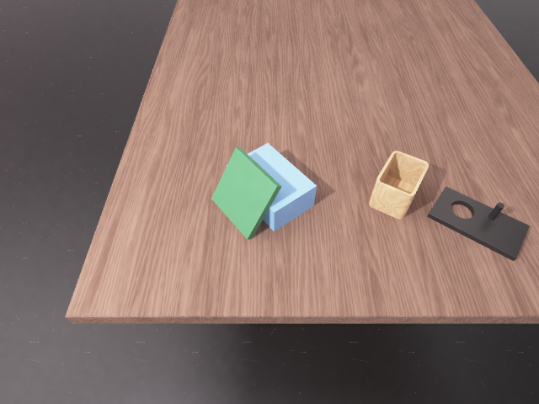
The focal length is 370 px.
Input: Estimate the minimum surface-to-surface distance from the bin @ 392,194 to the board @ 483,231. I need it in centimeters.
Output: Approximately 3 centimetres
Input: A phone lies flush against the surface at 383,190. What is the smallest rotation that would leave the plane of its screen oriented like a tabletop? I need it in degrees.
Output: Approximately 89 degrees
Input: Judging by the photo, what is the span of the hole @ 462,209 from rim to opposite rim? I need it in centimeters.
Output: Approximately 4 centimetres
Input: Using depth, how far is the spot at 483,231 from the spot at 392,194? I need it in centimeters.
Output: Approximately 17 centimetres
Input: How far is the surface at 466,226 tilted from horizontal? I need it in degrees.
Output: Approximately 1 degree
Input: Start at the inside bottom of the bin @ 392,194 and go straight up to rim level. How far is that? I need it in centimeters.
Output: Approximately 6 centimetres
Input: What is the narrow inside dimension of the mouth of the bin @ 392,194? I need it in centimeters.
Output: Approximately 6 centimetres
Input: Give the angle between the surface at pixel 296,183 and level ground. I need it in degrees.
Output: Approximately 0 degrees
